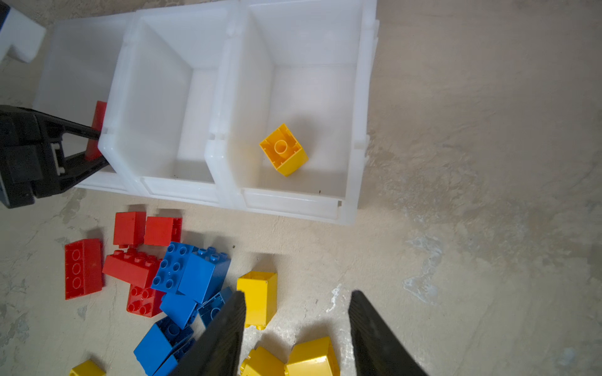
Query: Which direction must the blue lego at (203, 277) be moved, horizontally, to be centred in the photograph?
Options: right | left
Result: right
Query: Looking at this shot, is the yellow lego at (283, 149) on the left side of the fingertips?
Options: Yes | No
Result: Yes
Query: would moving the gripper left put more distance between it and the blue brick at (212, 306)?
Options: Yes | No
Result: No
